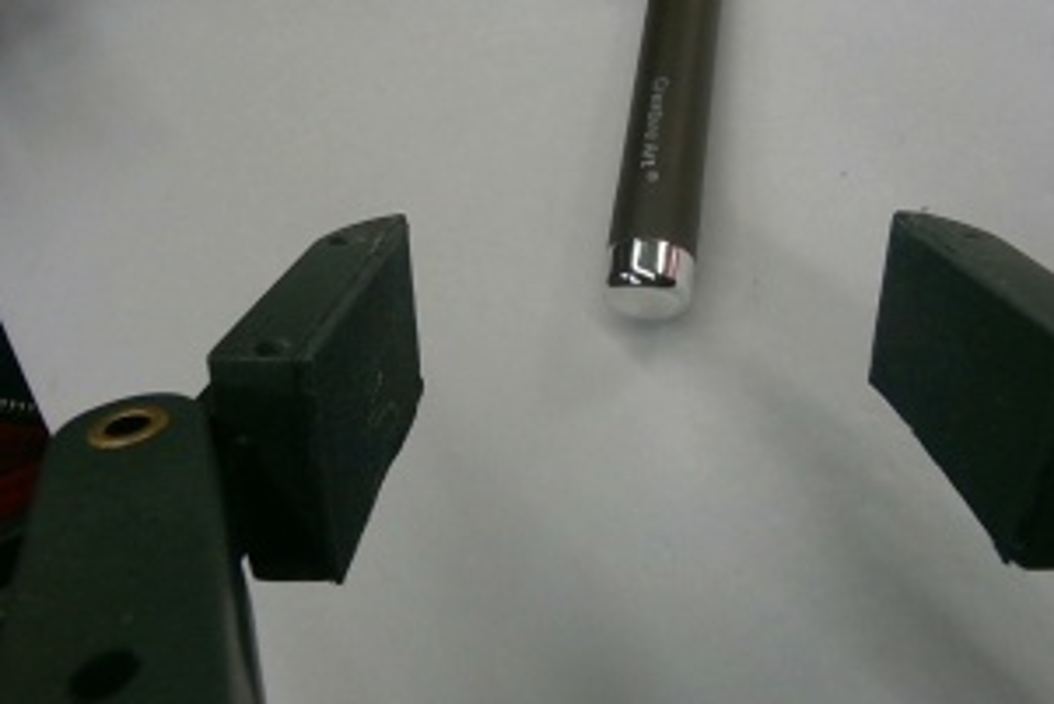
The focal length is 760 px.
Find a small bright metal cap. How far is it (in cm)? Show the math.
Position in the image: (649, 281)
Opposite edges: (607, 278), (691, 278)
Size in the image = 691 − 607 = 84 px
True size ≈ 1.7 cm
Depth = focal length × true size / size in the image = 760 × 1.7 / 84 = 15.4 cm
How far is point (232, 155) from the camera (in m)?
0.243
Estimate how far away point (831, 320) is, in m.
0.154
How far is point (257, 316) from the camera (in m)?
0.078
